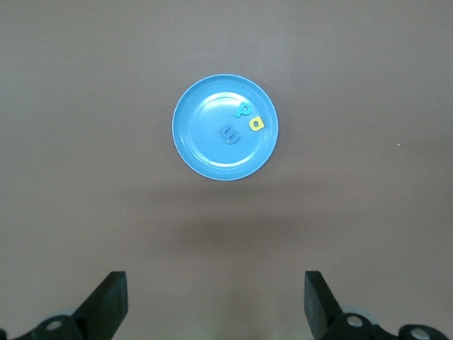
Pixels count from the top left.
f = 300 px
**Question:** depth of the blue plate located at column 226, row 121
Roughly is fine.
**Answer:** 577 mm

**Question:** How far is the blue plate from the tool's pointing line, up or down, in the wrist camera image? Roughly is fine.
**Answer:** up 106 mm

